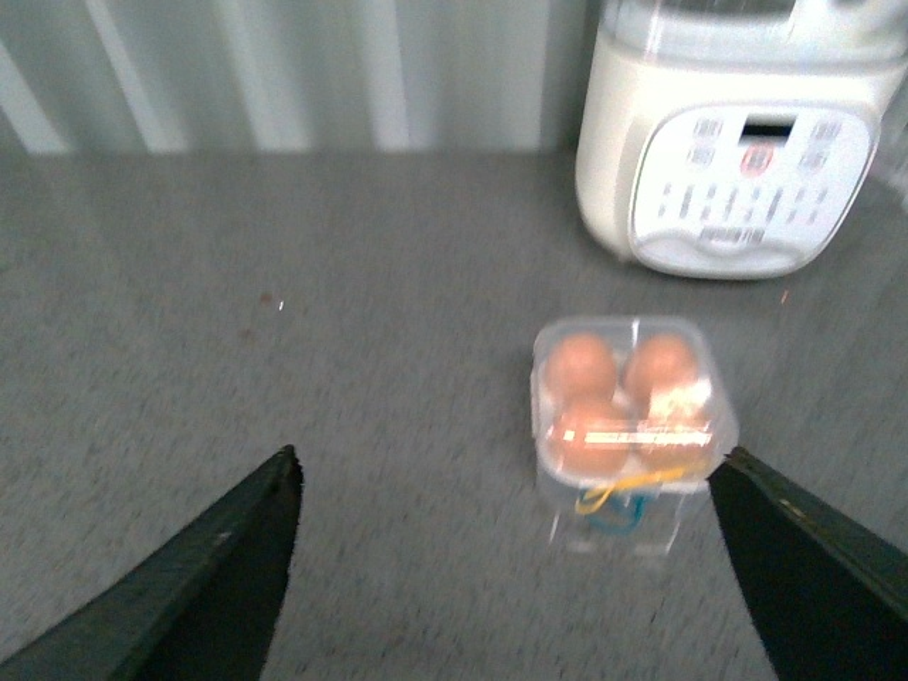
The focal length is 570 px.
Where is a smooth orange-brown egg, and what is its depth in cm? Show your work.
Location: (578, 368)
Edges: (544, 369), (615, 365)
Size in the image = √((615 - 544)² + (369 - 365)²) = 71 px
True size ≈ 4.0 cm
Depth = focal length · true size / size in the image = 570 · 4.0 / 71 = 32.1 cm
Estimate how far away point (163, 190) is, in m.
0.618
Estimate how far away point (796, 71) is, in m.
0.345
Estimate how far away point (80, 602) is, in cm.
28.4
